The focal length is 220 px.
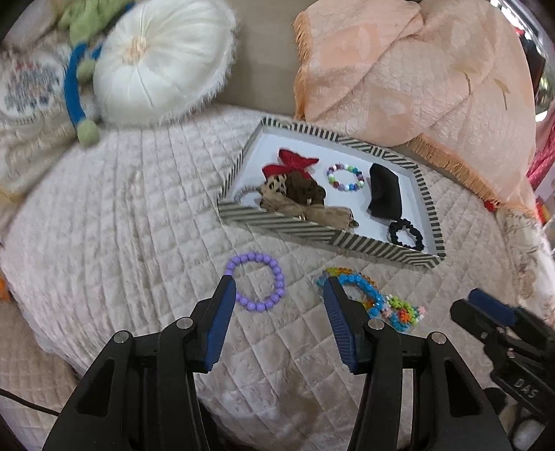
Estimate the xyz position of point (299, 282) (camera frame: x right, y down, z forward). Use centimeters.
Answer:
(2.5, 6.4, 24.5)

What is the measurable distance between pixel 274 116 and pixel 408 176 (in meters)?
0.346

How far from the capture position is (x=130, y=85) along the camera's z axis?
12.66 inches

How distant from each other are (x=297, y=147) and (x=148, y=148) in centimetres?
28.6

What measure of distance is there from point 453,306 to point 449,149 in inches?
18.48

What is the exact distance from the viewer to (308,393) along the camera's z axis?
0.566 ft

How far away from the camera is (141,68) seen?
0.311 metres

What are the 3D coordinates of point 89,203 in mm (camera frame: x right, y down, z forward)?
(-305, -37, 264)

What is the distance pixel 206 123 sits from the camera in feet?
1.389

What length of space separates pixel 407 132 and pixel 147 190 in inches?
20.65

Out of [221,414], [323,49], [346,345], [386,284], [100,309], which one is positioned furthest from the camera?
[323,49]

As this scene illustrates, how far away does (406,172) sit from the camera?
1.314 feet

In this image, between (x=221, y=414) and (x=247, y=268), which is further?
(x=247, y=268)

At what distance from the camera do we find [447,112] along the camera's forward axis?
13.44 inches

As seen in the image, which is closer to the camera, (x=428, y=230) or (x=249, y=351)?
(x=249, y=351)

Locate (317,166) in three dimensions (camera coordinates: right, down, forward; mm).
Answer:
(70, -101, 371)

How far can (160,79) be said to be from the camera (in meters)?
0.326

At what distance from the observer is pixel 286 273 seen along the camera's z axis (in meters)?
0.250

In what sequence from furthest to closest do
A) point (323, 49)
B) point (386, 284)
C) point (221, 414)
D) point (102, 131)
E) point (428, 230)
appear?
1. point (102, 131)
2. point (323, 49)
3. point (428, 230)
4. point (386, 284)
5. point (221, 414)

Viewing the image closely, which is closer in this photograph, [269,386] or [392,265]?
[269,386]

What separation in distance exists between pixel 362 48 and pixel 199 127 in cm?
38.3

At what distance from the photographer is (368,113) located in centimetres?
42.3

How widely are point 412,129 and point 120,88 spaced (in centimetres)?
65.0
